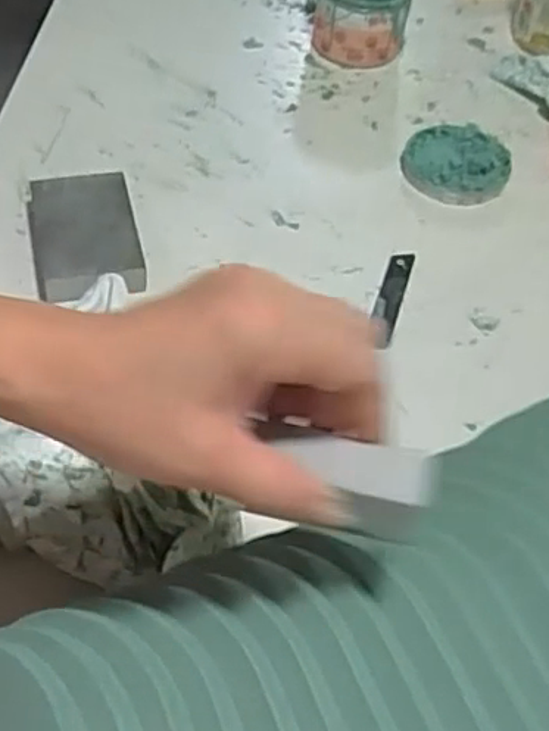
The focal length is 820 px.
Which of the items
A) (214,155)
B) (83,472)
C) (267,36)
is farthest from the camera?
(267,36)

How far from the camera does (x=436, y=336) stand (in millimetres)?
570

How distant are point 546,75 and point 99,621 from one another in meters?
0.633

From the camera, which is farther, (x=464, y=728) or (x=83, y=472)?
(x=83, y=472)

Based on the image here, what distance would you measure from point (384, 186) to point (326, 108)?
109mm

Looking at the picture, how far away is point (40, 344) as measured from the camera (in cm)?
27.4

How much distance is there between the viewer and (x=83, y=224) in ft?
1.958

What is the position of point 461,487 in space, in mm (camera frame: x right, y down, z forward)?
(84, 56, 377)

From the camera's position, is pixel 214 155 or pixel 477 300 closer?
pixel 477 300

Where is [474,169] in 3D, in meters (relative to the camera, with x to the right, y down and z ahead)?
(0.155, -0.153, 0.664)

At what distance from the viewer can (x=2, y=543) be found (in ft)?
1.388

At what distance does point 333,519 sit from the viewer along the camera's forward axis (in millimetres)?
292

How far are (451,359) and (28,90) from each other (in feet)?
1.319

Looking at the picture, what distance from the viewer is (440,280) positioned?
0.600m

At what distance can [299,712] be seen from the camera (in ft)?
1.009

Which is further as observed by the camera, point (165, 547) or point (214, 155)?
point (214, 155)

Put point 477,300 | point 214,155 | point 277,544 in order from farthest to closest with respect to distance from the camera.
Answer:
point 214,155, point 477,300, point 277,544

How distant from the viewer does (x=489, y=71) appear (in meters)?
0.774

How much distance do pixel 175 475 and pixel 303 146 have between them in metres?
0.481

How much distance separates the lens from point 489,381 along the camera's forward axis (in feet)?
1.818

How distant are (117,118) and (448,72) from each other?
30.5cm

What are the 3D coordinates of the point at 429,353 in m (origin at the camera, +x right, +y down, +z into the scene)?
(0.103, -0.007, 0.563)
